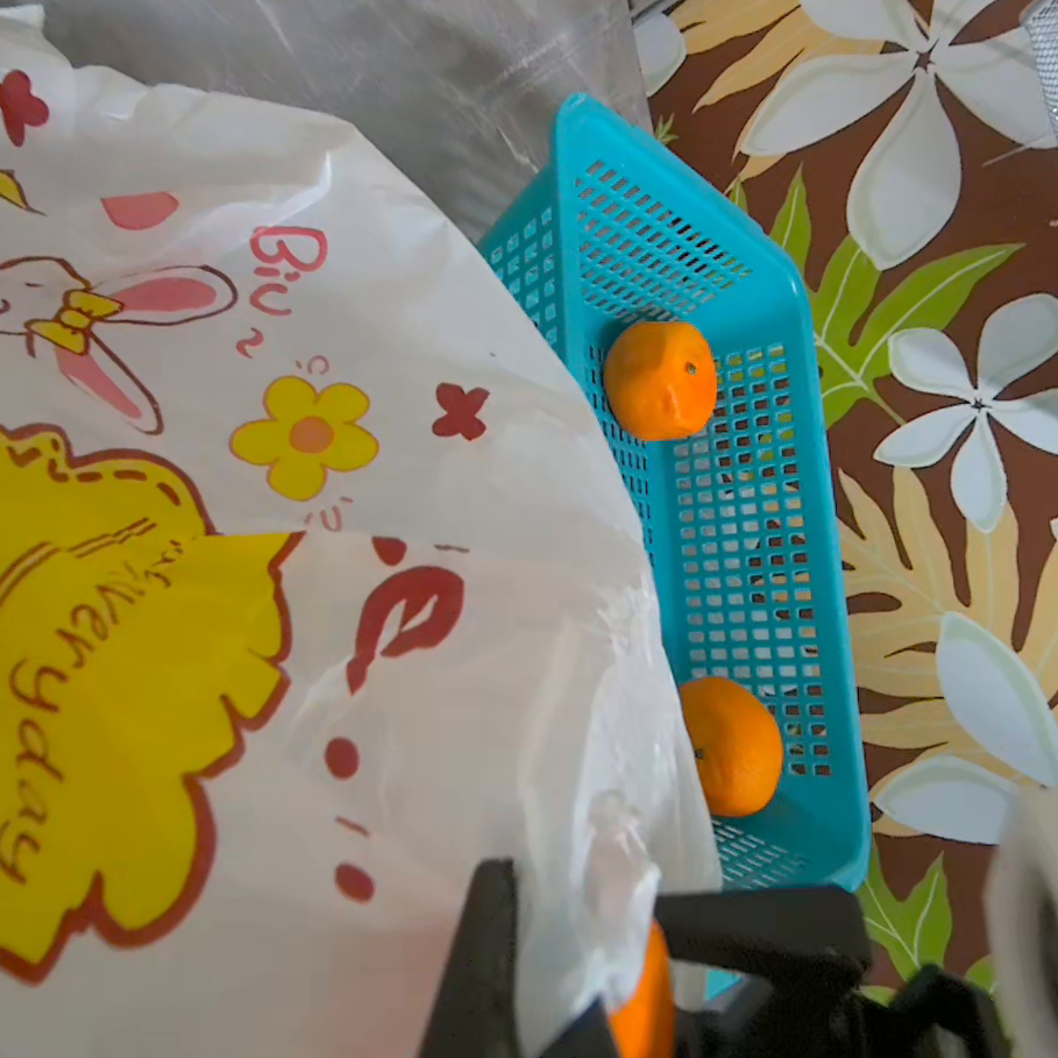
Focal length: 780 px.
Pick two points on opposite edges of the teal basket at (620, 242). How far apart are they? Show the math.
Physical size ≈ 39.4 cm
Edge pixels: (577, 97), (868, 852)
Size in pixels = sqrt((868 - 577)^2 + (852 - 97)^2) = 809 px
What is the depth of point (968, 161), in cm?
54.2
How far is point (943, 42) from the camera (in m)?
0.55
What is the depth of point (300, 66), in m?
0.37
